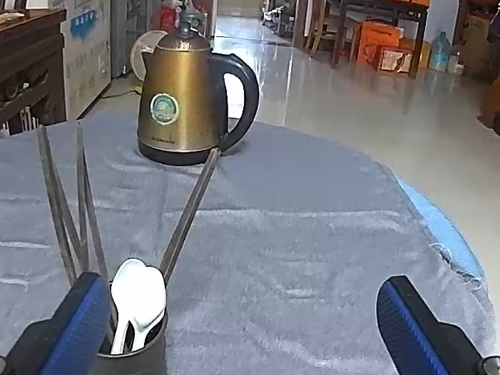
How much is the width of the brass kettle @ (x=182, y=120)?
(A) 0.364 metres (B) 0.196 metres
B
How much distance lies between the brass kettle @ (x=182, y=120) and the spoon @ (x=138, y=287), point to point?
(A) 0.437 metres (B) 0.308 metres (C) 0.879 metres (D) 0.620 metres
A
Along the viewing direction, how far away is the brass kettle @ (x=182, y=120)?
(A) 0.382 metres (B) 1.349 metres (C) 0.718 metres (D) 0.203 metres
C
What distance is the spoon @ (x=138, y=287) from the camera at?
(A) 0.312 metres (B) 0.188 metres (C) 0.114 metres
A
